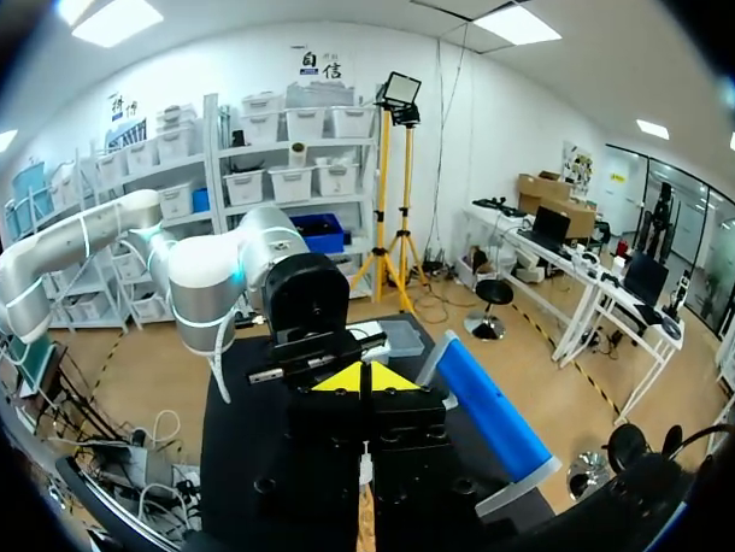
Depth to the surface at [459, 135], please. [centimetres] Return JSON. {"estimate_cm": 229.3}
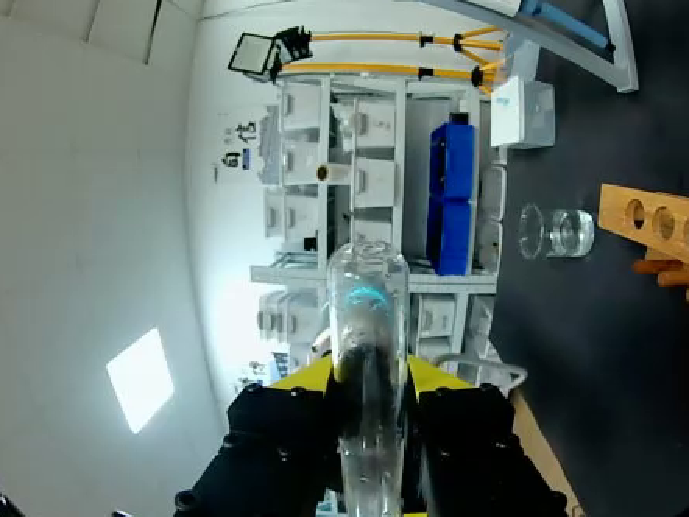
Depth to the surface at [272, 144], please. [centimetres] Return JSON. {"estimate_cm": 228.4}
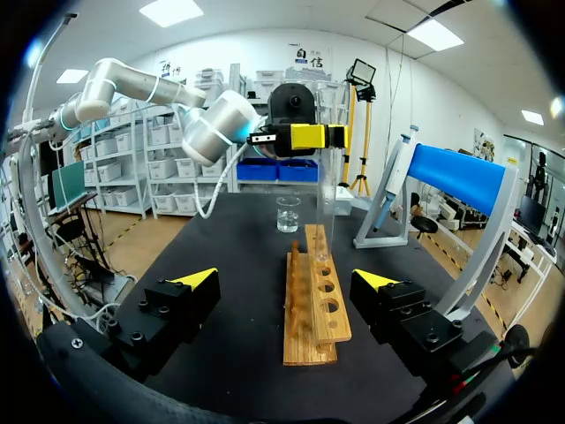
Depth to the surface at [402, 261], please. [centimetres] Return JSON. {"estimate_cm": 36.8}
